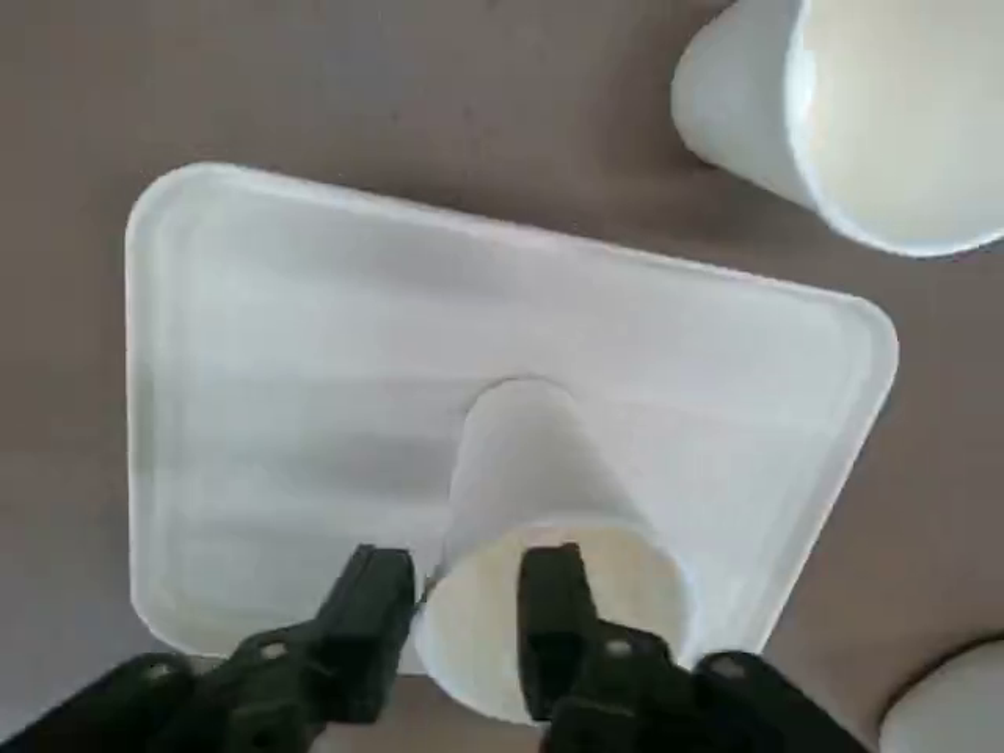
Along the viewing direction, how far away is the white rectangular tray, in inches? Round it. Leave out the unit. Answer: 9
